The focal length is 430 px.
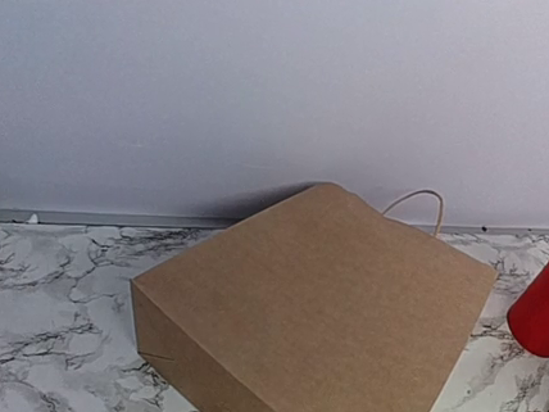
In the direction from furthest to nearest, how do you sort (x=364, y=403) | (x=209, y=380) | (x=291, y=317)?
(x=291, y=317)
(x=209, y=380)
(x=364, y=403)

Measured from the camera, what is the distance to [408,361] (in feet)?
1.109

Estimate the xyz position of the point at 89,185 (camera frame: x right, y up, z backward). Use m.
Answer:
(-0.252, 0.029, -0.553)

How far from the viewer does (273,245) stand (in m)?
0.440

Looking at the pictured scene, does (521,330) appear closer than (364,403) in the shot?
No

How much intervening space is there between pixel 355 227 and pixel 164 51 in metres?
0.294

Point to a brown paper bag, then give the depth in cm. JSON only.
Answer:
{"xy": [309, 340], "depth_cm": 34.8}

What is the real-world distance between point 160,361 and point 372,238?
26.1 cm

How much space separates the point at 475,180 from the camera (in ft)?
2.174

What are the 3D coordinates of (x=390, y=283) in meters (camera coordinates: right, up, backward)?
(0.115, -0.077, -0.416)

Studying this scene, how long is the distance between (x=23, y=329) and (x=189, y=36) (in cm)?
36.7

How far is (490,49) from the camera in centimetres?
50.3

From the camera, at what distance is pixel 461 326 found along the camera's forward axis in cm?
37.7

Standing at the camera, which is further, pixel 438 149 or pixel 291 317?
pixel 438 149

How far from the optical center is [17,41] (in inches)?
16.25

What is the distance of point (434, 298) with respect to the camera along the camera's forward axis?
40.5cm

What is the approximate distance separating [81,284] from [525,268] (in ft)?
2.252

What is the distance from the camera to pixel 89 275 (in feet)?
1.607
